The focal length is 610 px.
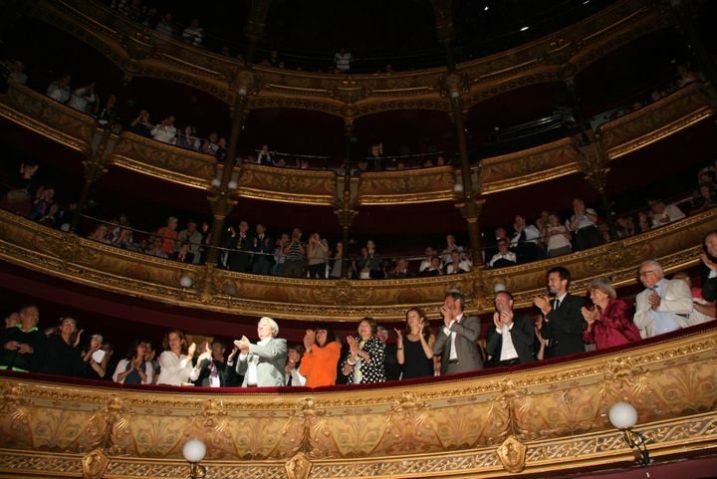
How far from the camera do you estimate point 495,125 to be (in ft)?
61.7

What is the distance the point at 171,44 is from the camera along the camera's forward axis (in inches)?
661

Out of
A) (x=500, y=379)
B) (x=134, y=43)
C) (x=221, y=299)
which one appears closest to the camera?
(x=500, y=379)

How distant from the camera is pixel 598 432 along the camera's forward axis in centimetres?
553

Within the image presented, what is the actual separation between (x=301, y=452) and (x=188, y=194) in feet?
36.9

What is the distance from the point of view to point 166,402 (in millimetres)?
6832

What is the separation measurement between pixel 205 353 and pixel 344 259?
23.5 feet

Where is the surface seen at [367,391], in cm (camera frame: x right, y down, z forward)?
(10, 166, 663)

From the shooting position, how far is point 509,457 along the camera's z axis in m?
5.74

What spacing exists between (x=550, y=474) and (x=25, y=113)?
13623mm

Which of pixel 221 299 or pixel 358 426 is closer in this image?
pixel 358 426

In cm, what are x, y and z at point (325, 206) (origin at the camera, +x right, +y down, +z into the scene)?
(-92, -91, 1683)

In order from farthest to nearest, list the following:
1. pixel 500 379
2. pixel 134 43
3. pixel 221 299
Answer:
1. pixel 134 43
2. pixel 221 299
3. pixel 500 379

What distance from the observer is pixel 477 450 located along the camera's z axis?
6031mm

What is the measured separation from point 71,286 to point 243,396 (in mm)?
7269

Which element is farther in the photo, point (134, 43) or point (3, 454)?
point (134, 43)

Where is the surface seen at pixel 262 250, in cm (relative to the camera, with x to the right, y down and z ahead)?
(-236, 27, 1497)

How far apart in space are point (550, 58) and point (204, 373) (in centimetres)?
1284

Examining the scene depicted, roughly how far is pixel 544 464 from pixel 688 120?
11.0 metres

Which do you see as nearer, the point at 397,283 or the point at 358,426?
the point at 358,426

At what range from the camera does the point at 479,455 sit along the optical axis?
5992mm

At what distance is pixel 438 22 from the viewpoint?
17.9 meters

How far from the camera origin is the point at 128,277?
43.5ft
